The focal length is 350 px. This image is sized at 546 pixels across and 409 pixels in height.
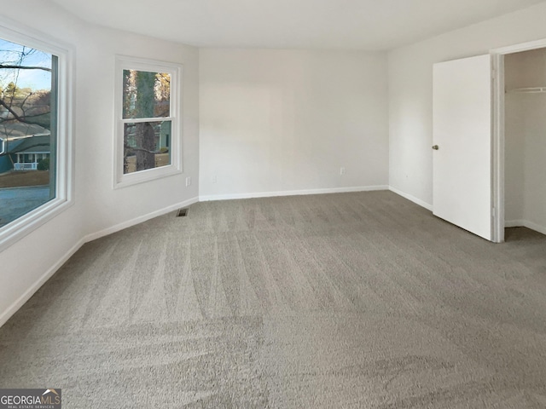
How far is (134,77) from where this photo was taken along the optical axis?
444 centimetres

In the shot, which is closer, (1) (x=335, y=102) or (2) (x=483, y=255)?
(2) (x=483, y=255)

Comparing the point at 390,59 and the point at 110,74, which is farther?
the point at 390,59

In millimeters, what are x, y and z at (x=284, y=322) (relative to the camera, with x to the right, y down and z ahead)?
(76, 779, 2324)

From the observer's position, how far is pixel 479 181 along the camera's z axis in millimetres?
3910

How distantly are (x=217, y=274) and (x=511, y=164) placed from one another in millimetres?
3679

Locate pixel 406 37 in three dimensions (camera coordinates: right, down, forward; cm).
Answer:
(180, -225, 474)

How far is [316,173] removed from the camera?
620 centimetres

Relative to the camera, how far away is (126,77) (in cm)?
433

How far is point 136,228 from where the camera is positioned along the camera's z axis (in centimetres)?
435

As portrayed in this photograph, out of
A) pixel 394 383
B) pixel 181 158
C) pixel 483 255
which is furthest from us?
pixel 181 158

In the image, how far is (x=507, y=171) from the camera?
13.8ft

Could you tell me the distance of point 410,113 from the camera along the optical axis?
5.57 metres

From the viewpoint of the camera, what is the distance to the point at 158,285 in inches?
113

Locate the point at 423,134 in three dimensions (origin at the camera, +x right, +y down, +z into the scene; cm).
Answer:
(225, -105, 525)

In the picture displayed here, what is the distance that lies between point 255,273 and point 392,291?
1.14 m

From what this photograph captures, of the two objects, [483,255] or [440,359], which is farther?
[483,255]

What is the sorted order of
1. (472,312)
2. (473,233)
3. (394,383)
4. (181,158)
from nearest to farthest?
1. (394,383)
2. (472,312)
3. (473,233)
4. (181,158)

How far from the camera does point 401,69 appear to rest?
573 cm

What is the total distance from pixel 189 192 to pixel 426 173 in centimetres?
363

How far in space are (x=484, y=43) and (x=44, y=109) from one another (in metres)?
4.46

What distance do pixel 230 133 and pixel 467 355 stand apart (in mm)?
4640

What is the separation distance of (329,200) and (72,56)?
396 centimetres
